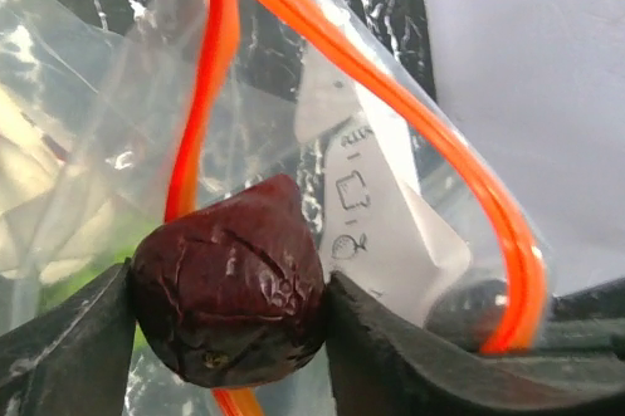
Give me the fingertip distance to the dark red wrinkled round fruit @ (224, 279). (in centimetres) 2.6 cm
